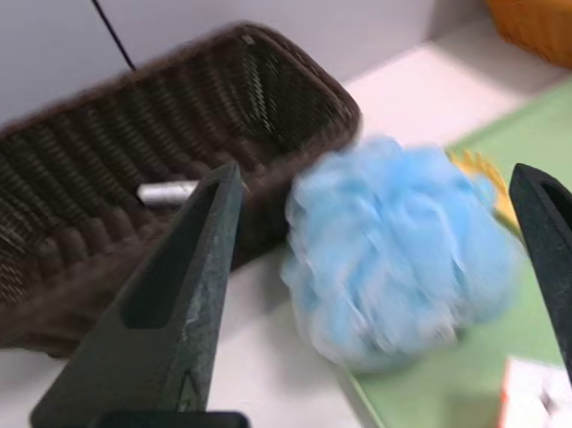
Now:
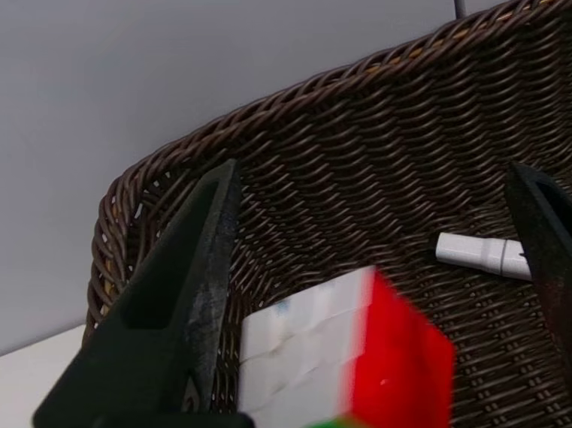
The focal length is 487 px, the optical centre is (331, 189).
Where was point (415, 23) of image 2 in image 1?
[105, 69]
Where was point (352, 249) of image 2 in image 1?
[97, 209]
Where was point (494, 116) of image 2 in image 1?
[167, 119]
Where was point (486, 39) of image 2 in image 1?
[144, 75]
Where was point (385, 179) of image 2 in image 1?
[107, 161]
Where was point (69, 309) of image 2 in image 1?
out of view
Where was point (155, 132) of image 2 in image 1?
out of view
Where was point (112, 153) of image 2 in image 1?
out of view
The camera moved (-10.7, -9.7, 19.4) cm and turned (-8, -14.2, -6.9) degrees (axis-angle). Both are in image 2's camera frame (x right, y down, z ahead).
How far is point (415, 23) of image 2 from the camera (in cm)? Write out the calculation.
In image 1: (105, 69)
Lens distortion: small
Corrected for the turn = (105, 69) rotated by (8, 14.2, 6.9) degrees = (251, -13)
Shift in x = 251 - 415 = -164 px
Pixels from centre = 251 - 331 = -80 px
Depth = (focal length · move right - pixels from centre · move ahead) / shift = (487 · (-10.7) - (-80) · 19.4) / (-164) = (-5210.9 - (-1552)) / (-164) = -3658.9 / (-164) = 22.3 cm
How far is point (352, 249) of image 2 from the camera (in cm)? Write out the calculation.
In image 1: (97, 209)
Lens distortion: small
Corrected for the turn = (97, 209) rotated by (8, 14.2, 6.9) degrees = (234, 122)
Shift in y = 122 - 249 = -127 px
Pixels from centre = 122 - 189 = -67 px
Depth = (focal length · move down - pixels from centre · move ahead) / shift = (487 · (-9.7) - (-67) · 19.4) / (-127) = (-4723.9 - (-1299.8)) / (-127) = -3424.1 / (-127) = 27.0 cm
